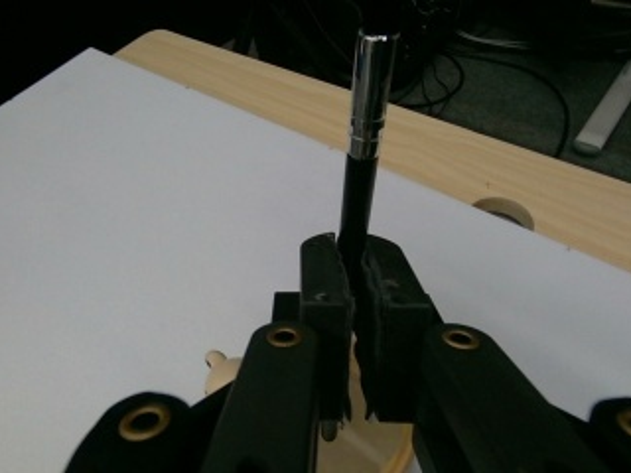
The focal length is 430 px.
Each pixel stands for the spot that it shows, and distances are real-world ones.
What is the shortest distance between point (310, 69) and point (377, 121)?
4.566 feet

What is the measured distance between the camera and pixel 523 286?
0.273 meters

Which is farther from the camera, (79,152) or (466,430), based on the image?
(79,152)

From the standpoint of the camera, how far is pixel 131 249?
0.341 meters

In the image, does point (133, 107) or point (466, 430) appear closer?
point (466, 430)

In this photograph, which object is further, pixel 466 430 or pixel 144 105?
pixel 144 105

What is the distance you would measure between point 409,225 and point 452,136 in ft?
0.406

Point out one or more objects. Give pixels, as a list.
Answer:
- holder (379,448)

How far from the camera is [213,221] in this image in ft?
1.129

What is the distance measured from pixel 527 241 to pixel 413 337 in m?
0.248

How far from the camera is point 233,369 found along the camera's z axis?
6.51 inches

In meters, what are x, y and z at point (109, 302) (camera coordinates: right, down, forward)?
(-0.154, 0.049, 0.314)

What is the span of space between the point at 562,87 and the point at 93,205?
1339mm

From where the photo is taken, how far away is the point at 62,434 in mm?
261

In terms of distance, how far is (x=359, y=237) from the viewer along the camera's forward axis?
0.096 meters

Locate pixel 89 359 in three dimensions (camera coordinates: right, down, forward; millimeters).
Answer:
(-155, 85, 289)

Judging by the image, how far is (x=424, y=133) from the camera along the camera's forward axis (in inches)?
15.60

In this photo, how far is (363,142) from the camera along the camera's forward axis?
0.269ft
